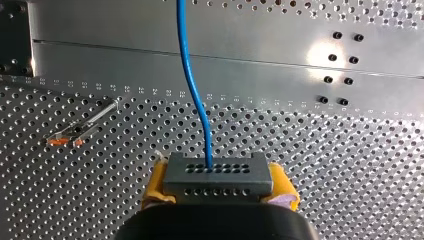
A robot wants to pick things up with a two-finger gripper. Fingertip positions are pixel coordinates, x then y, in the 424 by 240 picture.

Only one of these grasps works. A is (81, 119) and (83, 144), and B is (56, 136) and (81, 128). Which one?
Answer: A

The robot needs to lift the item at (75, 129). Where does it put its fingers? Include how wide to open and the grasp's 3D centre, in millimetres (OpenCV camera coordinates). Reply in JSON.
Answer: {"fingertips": [[40, 132], [112, 134]], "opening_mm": 75, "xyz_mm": [-144, 5, 318]}

